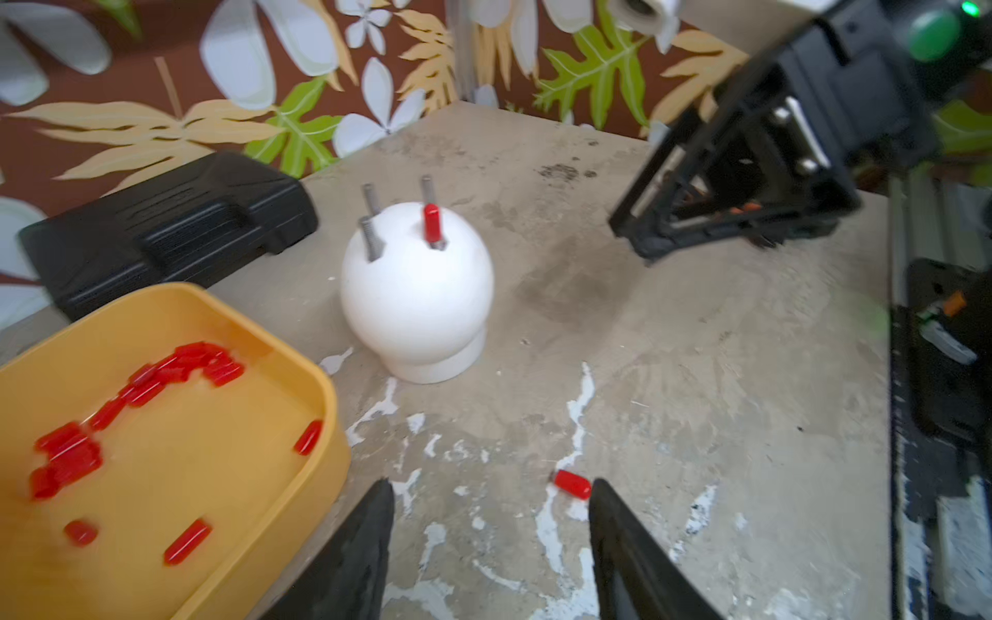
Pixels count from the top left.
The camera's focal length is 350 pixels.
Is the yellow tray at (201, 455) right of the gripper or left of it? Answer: The yellow tray at (201, 455) lies to the gripper's left.
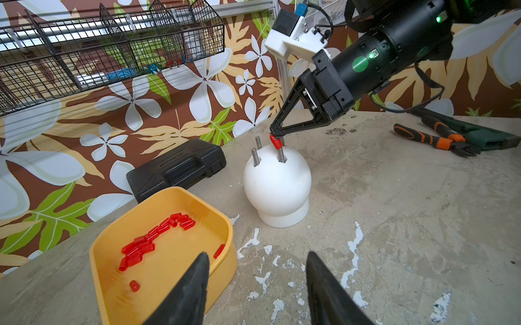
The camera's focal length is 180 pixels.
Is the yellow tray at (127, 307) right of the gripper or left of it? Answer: The yellow tray at (127, 307) lies to the gripper's left.
